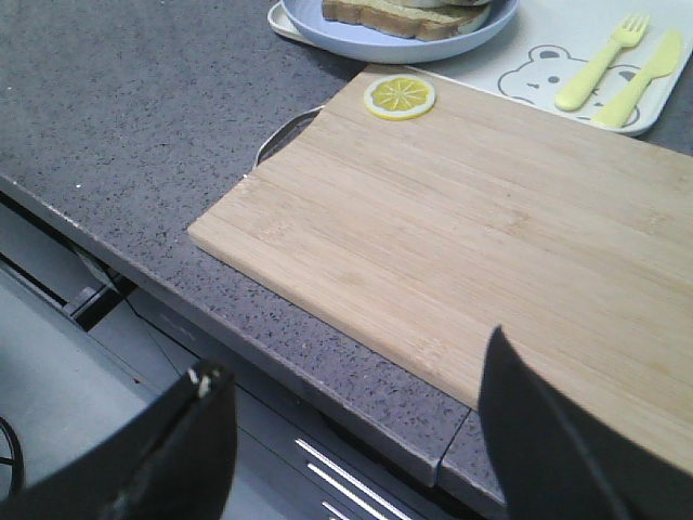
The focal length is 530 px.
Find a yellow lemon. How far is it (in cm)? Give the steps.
Location: (403, 96)
Endpoints: (364, 97), (434, 97)
Apparent span = 434 - 364 = 70 px
Real span ≈ 5.7 cm
Depth = focal length * real span / apparent span = 530 * 5.7 / 70 = 43.2 cm
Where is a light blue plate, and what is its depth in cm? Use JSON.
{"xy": [357, 42], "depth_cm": 45.0}
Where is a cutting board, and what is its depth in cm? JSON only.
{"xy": [466, 219], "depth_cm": 35.3}
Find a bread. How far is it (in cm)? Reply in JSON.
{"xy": [427, 24], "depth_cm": 47.6}
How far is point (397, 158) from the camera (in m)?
0.39
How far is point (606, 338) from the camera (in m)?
0.29
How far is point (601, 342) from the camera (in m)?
0.29
